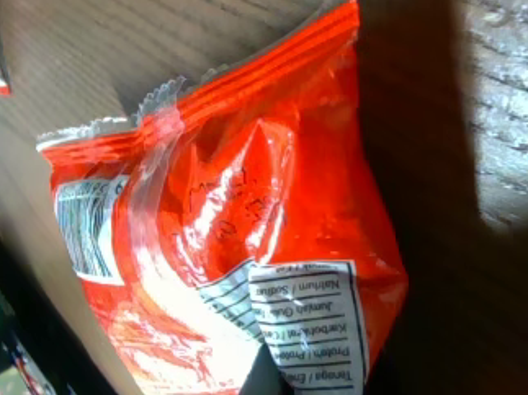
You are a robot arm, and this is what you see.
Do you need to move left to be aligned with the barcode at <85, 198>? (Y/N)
Y
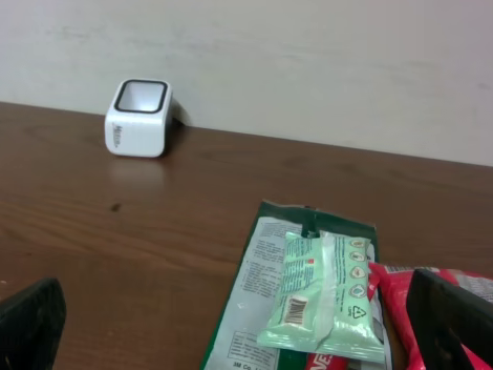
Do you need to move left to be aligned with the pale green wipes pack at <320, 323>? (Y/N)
N
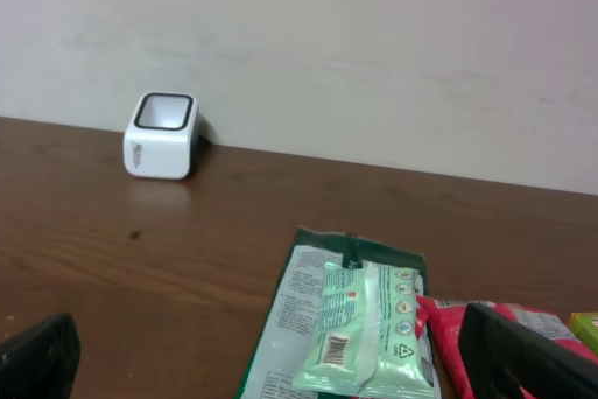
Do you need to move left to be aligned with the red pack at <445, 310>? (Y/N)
N
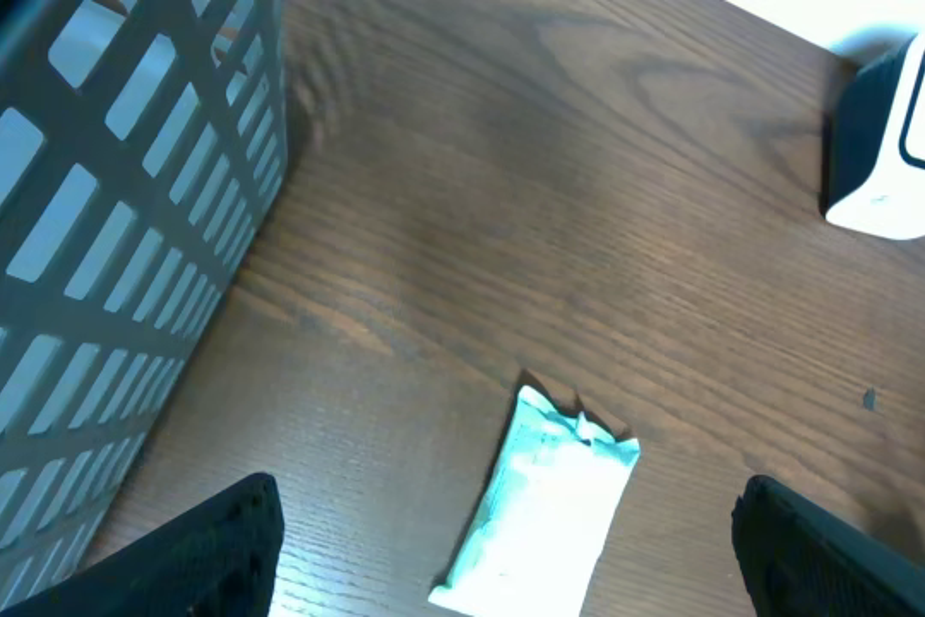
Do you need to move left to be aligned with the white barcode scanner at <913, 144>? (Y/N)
N
